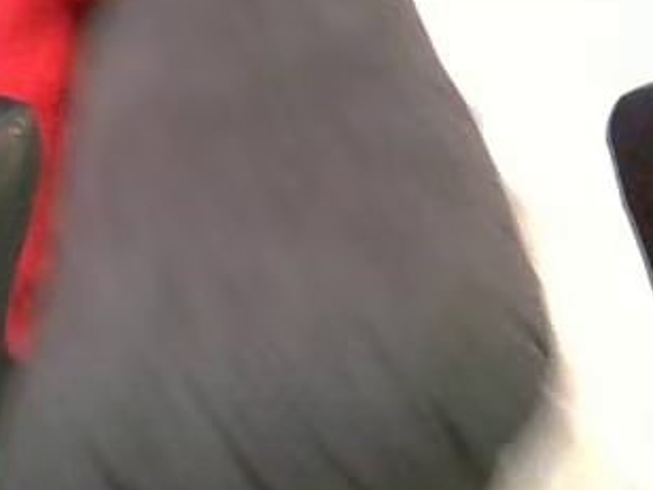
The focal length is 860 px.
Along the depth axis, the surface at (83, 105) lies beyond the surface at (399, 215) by 5 inches.
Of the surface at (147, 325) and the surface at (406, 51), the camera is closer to the surface at (147, 325).
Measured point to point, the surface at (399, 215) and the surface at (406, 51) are 6 inches apart.
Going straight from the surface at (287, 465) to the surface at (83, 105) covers 11 inches.
